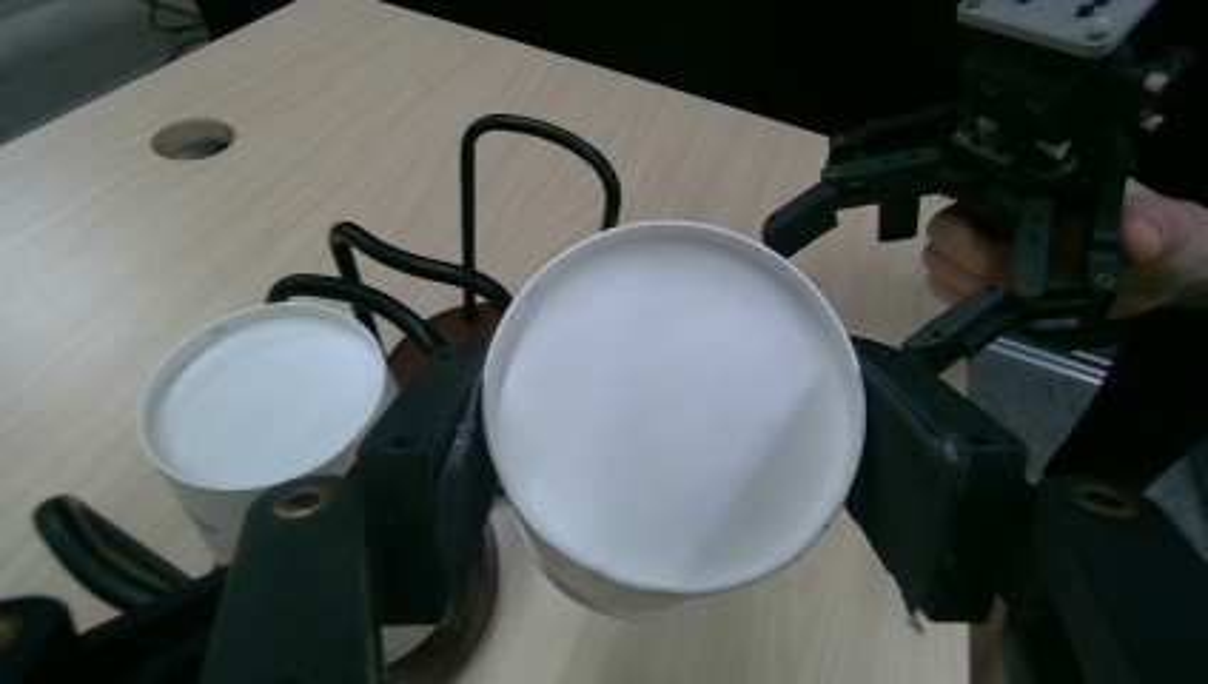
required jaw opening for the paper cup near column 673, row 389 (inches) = 2.0
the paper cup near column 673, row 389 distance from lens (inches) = 3.3
